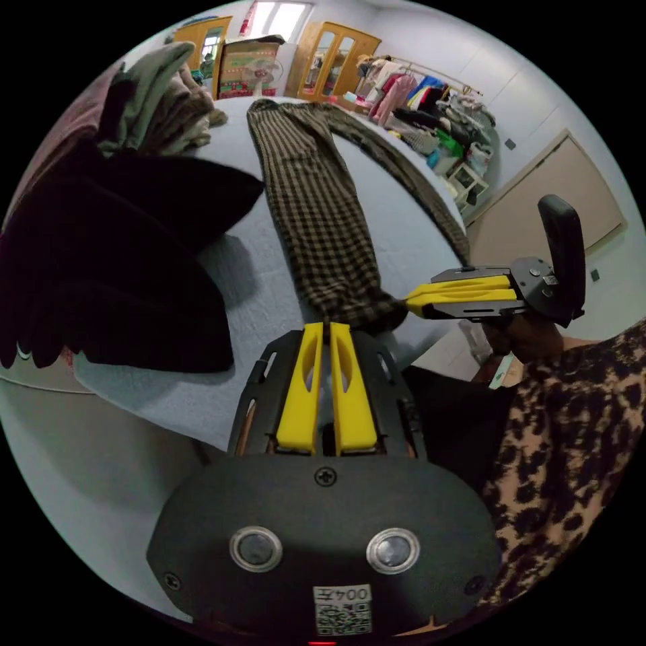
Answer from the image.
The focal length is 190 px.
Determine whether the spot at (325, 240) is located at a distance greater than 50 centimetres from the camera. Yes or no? No
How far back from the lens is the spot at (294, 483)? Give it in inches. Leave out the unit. 1.7
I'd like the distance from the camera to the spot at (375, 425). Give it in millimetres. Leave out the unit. 66
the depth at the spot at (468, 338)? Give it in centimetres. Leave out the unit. 151.9
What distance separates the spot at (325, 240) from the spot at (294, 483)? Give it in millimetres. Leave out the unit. 273
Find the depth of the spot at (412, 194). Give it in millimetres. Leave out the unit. 394
